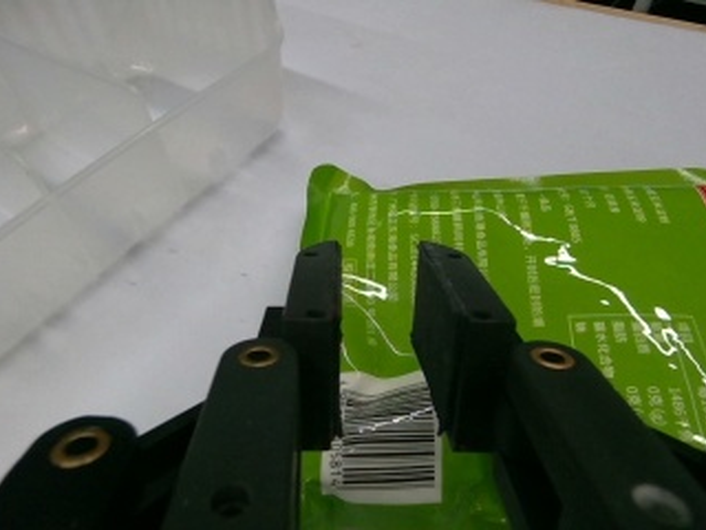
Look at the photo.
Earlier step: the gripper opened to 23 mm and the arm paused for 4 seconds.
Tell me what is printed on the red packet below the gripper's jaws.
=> The packet is green, with pale text and a barcode.
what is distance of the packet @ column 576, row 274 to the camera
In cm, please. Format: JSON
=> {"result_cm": 15.2}
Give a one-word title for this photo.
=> Gripper
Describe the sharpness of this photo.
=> Slightly soft and grainy
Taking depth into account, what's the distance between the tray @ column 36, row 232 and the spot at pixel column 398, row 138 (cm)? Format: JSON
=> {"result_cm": 17.7}
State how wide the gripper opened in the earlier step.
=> The gripper opened to 23 mm.
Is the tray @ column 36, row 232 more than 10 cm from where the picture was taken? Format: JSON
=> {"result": true}
